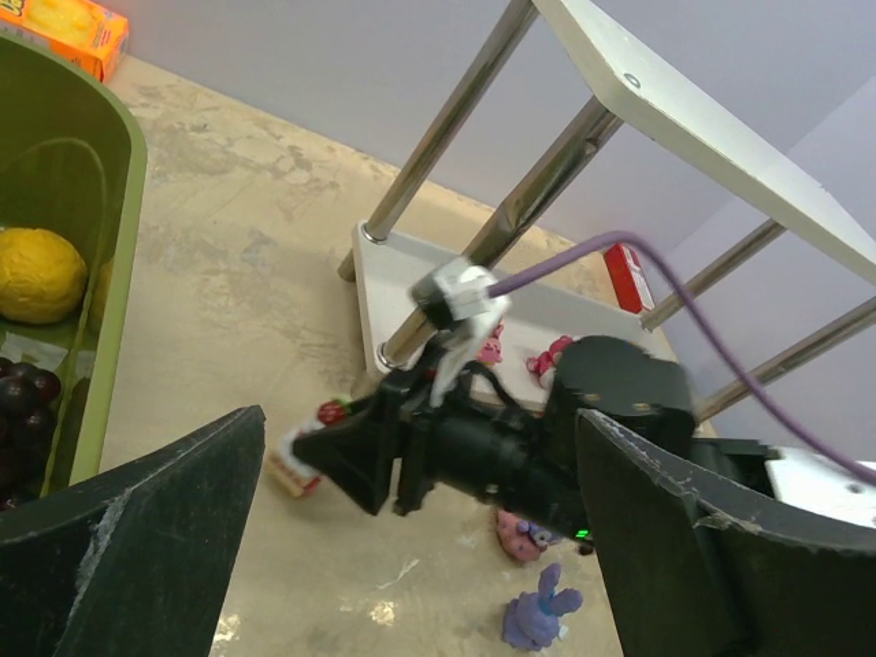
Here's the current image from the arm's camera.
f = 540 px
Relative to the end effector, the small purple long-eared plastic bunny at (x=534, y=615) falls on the right.
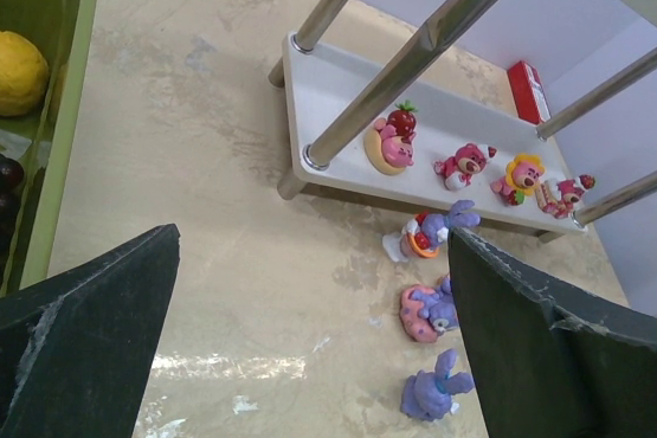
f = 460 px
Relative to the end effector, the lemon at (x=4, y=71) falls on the left.
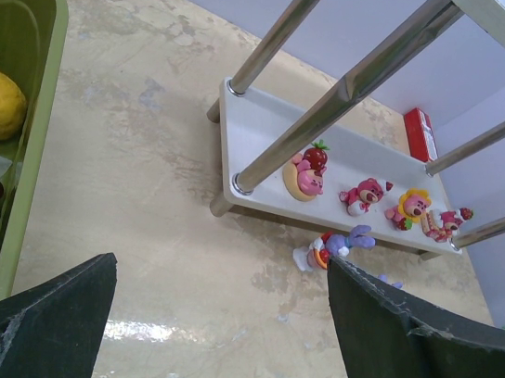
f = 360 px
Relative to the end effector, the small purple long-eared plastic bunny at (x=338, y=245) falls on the right.
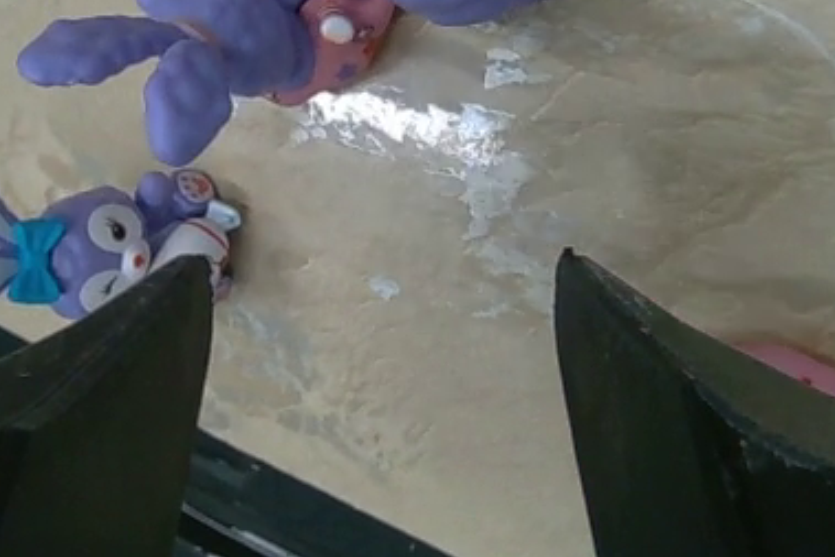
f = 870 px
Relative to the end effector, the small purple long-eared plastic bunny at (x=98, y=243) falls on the left.
